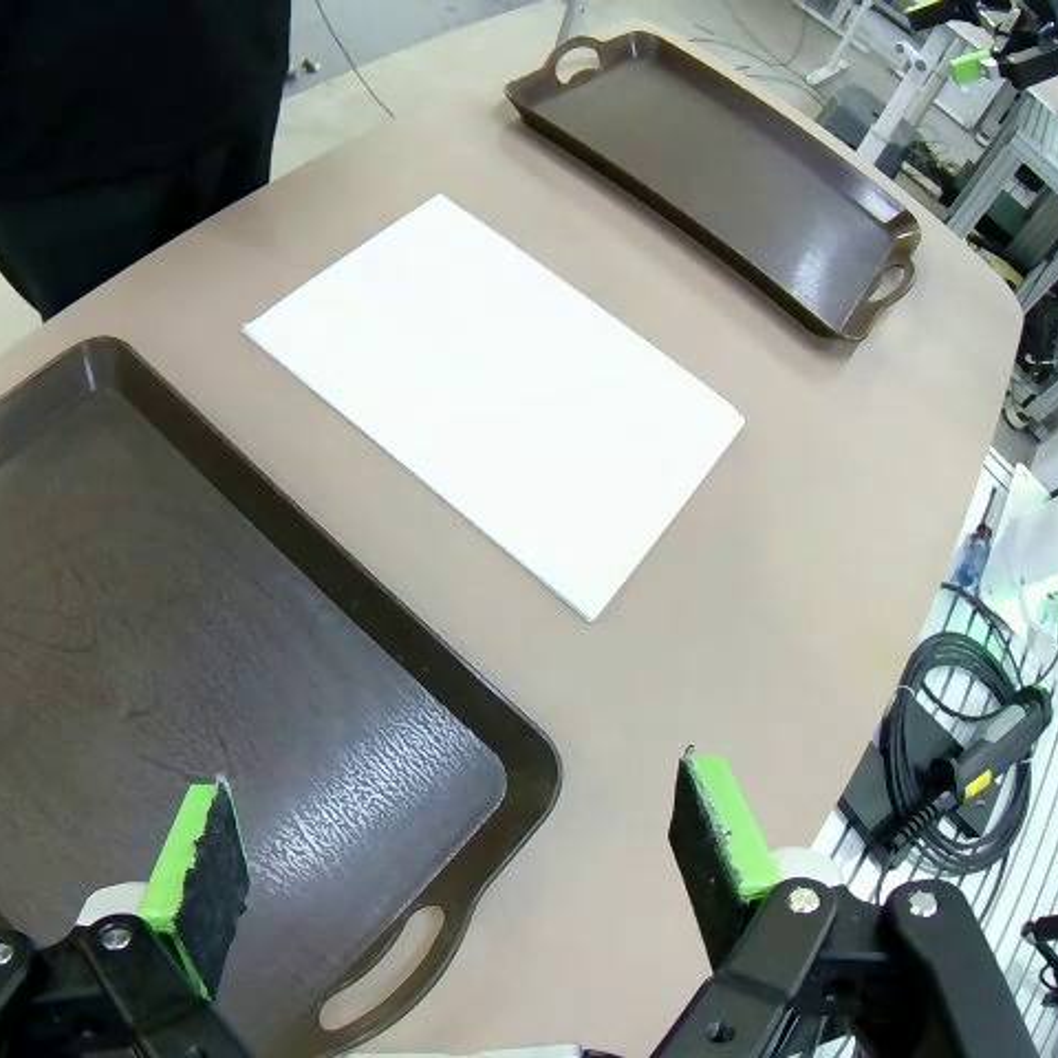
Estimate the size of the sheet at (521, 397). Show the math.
Physical size ≈ 29.5 cm
Edges: (350, 254), (670, 522)
Size in pixels = sqrt((670 - 350)^2 + (522 - 254)^2) = 417 px
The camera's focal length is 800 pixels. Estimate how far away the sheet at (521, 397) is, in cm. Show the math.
Depth = focal length * physical size / size in pixels = 800 * 29.5 / 417 = 56.6 cm
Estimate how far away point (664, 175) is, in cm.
68.5
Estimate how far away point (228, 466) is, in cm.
45.6
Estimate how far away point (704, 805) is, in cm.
11.4
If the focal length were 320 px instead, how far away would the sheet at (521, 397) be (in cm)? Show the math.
Depth = focal length * physical size / size in pixels = 320 * 29.5 / 417 = 22.6 cm
